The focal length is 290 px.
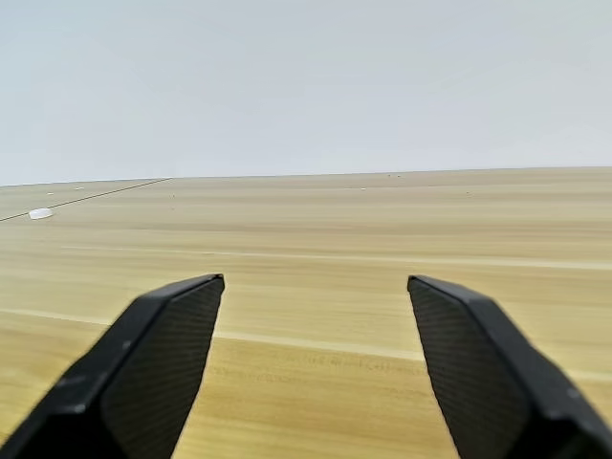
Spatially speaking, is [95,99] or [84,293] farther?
[95,99]

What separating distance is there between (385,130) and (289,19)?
0.242m

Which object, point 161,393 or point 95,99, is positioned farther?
point 95,99

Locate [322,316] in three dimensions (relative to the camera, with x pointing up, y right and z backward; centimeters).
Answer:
(-4.9, 0.9, -20.1)

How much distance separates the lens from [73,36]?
0.551 meters

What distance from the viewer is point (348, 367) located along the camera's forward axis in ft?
0.522

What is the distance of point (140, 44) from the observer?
53.6 centimetres

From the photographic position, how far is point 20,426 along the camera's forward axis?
0.138 feet

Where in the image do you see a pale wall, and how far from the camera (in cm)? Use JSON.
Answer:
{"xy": [306, 87], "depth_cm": 51.8}

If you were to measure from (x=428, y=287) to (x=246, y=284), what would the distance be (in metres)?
0.184

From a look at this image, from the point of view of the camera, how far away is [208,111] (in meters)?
0.568

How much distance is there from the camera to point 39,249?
0.344m

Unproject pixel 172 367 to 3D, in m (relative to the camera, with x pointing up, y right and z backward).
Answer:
(-0.029, -0.032, -0.068)

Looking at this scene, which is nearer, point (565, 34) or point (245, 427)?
point (245, 427)

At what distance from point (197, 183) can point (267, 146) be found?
0.177 m

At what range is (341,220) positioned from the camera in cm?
36.4

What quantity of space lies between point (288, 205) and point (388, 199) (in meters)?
0.151

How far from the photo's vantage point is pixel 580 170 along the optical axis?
1.621 ft
